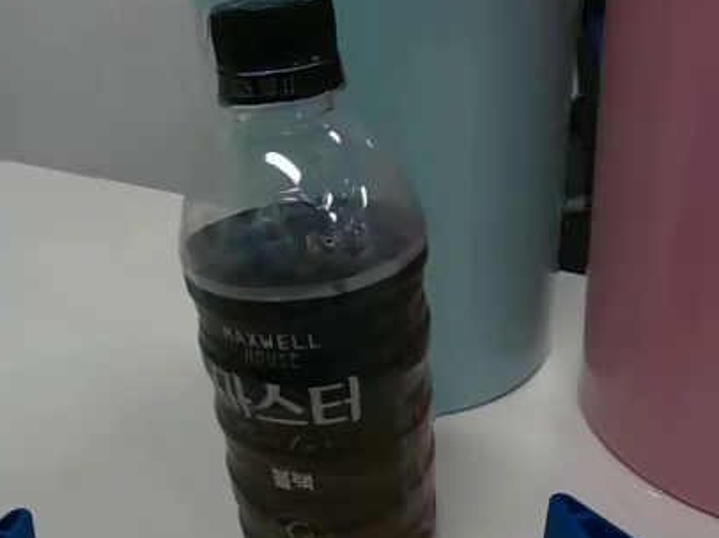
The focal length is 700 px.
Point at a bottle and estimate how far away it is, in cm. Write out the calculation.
Pixel: (310, 321)
Opposite edges: (196, 315), (423, 277)
Size in the image = √((423 - 196)² + (315 - 277)²) = 230 px
True size ≈ 6.1 cm
Depth = focal length · true size / size in the image = 700 · 6.1 / 230 = 18.6 cm
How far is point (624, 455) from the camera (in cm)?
26.6
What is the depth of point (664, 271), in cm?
22.0
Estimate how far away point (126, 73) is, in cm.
151.0
